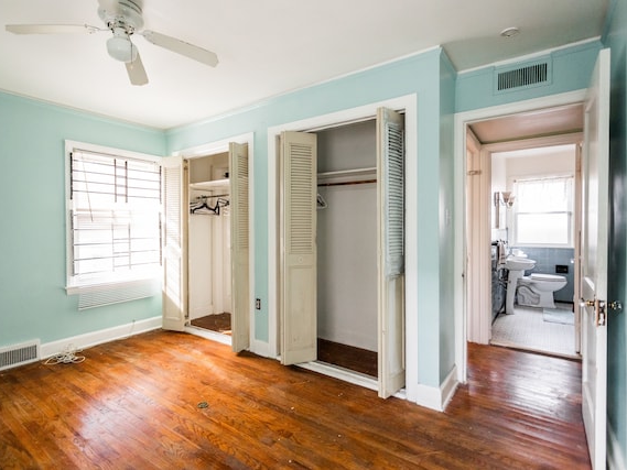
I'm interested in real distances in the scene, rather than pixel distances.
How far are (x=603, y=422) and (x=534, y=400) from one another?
3.44 ft

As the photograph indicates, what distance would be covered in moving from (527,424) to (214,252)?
4.09 metres

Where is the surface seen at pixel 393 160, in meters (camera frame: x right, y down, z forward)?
(0.61, -0.57, 2.61)

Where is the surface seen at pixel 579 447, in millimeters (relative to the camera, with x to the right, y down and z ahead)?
(1582, 1269, 2078)

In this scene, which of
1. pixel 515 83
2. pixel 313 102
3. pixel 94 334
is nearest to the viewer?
pixel 515 83

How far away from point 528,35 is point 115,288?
4.56 meters

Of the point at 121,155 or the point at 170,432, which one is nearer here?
the point at 170,432

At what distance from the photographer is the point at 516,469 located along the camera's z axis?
189cm

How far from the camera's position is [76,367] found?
320 centimetres

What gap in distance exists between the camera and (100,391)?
8.95 ft

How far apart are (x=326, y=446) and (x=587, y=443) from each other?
5.19 ft

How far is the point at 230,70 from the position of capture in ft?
9.25

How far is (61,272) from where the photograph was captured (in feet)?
11.6

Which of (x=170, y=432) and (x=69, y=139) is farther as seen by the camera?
(x=69, y=139)

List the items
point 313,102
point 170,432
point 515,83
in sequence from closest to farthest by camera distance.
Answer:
point 170,432 < point 515,83 < point 313,102

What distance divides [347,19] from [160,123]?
3.03 metres

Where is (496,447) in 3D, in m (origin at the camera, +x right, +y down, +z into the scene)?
(1.10, 1.28, 2.08)

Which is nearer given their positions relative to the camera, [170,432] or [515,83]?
[170,432]

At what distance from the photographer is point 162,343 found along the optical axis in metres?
3.83

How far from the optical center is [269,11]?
204cm

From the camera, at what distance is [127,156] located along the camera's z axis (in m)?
4.09

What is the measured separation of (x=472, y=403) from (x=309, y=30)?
2.92 meters

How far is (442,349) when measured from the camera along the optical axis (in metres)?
2.61
